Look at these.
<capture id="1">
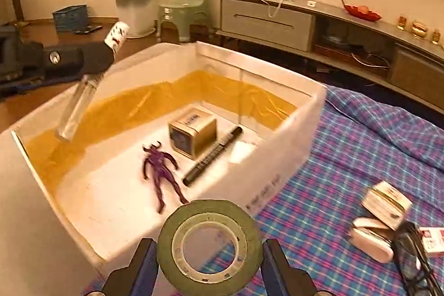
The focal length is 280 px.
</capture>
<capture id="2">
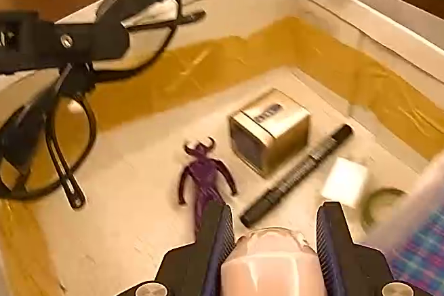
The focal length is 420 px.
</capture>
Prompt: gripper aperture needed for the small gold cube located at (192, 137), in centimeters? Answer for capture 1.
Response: around 7.3 centimeters

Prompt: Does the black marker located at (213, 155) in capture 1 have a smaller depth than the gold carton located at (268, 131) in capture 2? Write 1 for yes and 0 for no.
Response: 0

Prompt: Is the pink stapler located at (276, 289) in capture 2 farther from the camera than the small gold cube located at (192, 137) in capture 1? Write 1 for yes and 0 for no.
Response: 0

